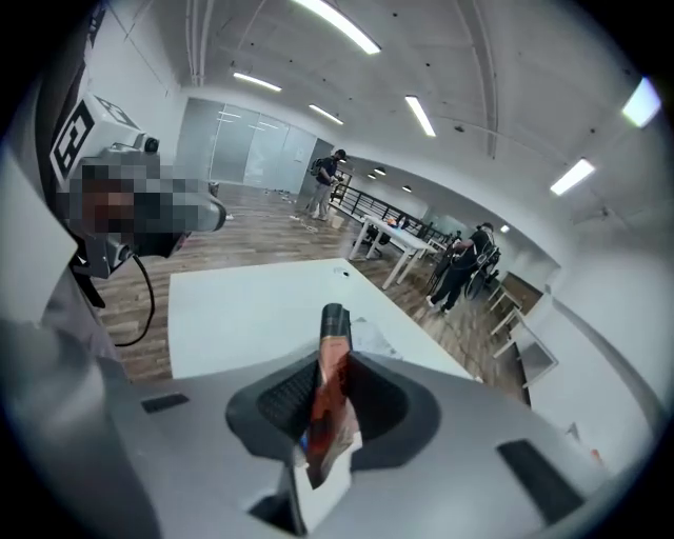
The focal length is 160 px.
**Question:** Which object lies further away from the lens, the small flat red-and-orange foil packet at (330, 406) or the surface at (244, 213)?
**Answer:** surface at (244, 213)

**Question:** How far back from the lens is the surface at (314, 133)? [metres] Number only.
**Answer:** 4.271

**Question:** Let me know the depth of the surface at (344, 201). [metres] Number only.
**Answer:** 5.463

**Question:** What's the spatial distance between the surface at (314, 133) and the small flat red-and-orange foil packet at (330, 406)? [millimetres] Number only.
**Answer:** 6391

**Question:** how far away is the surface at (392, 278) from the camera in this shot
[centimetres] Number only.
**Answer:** 205.9

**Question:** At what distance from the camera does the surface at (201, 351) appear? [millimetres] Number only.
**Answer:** 198

